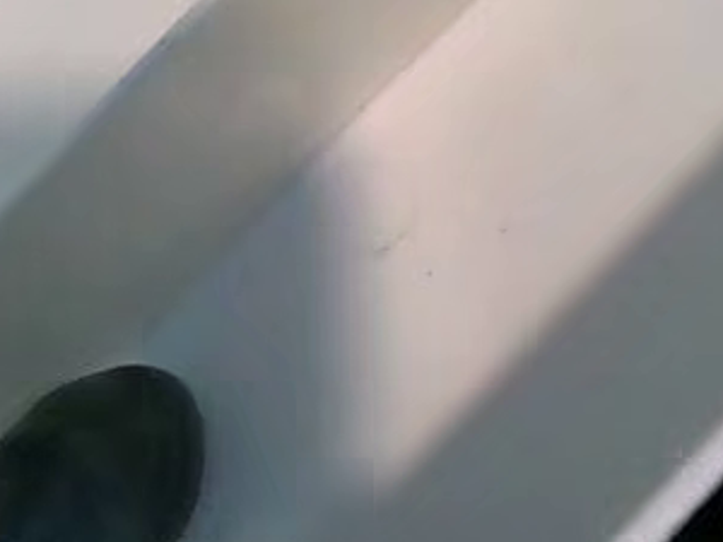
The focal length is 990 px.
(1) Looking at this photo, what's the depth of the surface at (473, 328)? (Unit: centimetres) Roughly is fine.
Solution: The depth of the surface at (473, 328) is 11 cm.
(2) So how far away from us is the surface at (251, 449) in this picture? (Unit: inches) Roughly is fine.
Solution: The camera is separated from the surface at (251, 449) by 4 in.
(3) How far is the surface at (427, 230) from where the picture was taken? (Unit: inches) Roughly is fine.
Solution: Looking through the camera, the surface at (427, 230) is about 4 in away.
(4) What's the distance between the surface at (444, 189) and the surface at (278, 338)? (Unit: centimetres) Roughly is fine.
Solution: The distance of the surface at (444, 189) from the surface at (278, 338) is about 3 cm.
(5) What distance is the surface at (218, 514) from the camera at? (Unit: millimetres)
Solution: The surface at (218, 514) has a depth from the camera of 109 mm.
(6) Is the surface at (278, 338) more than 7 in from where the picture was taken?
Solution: No.
